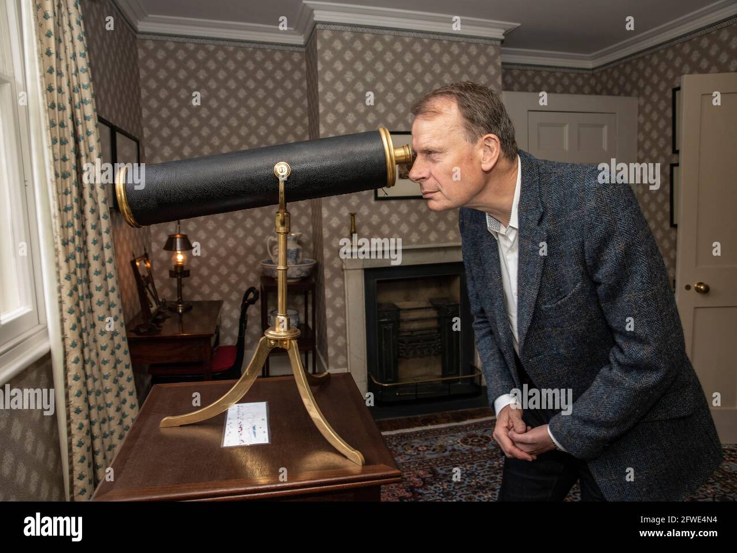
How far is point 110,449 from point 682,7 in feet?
15.2

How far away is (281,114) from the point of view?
448 centimetres

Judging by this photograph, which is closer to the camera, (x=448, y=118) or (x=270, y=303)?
(x=448, y=118)

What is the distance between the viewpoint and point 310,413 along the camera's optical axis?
110 centimetres

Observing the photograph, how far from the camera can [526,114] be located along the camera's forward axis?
14.1ft

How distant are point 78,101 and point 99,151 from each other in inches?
8.2

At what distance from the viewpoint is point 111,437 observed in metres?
2.31

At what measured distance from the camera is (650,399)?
1.17m

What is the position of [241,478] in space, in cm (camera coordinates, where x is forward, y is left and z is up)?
(100, 24, -38)

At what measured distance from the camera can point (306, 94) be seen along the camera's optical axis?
449 centimetres

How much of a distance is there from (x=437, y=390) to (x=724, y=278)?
2.13m

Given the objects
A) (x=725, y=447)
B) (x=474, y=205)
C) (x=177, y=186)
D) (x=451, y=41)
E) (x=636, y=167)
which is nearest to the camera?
(x=177, y=186)

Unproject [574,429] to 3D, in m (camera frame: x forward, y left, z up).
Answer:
(1.21, -0.48, -0.35)

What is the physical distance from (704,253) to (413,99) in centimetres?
227

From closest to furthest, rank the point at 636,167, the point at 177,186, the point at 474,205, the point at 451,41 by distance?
1. the point at 177,186
2. the point at 474,205
3. the point at 451,41
4. the point at 636,167

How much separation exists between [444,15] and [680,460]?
3.58m

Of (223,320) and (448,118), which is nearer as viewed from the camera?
(448,118)

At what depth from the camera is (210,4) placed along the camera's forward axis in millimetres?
3746

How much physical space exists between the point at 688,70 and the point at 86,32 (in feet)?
14.0

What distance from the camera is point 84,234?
7.35ft

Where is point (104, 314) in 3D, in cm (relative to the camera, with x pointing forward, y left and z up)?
(227, 114, -16)

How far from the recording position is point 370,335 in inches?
161
